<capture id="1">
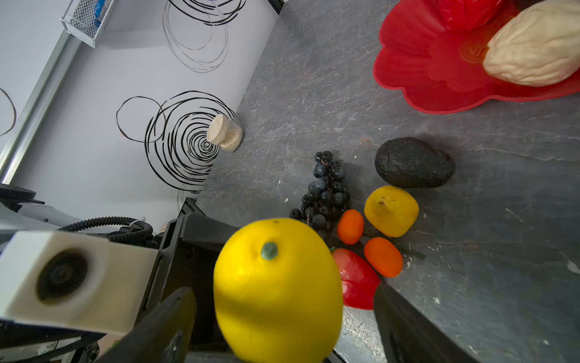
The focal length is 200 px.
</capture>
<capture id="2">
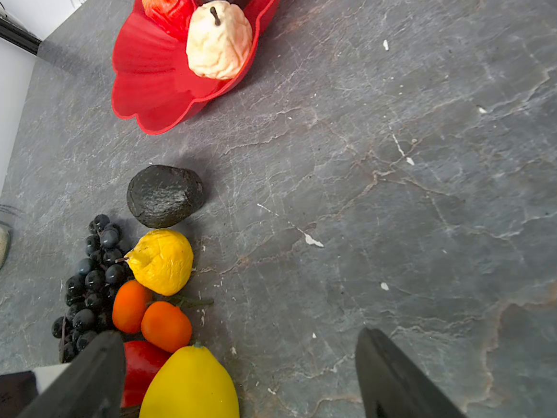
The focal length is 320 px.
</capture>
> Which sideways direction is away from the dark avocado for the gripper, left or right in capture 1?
Left.
